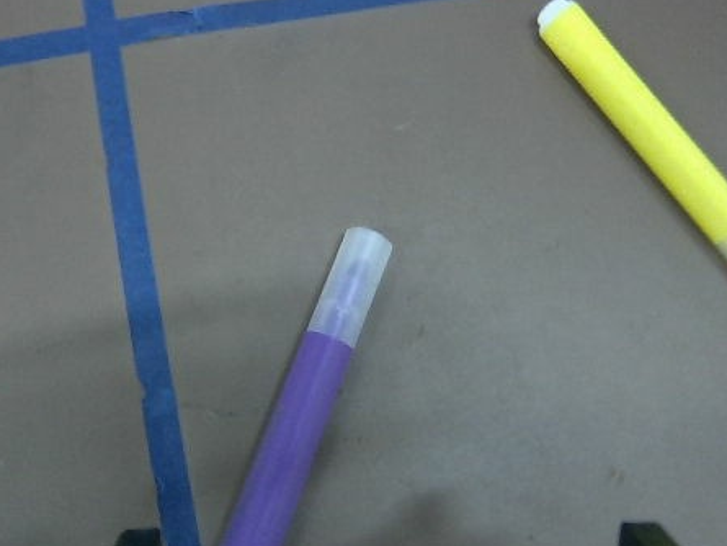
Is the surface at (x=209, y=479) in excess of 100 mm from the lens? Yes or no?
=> yes
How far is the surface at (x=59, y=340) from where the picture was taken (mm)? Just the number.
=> 226
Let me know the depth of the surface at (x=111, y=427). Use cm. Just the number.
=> 22.1
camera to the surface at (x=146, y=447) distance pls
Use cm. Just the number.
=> 22.1
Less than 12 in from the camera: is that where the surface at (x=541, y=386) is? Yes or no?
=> yes
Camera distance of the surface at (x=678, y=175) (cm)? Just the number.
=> 24.9
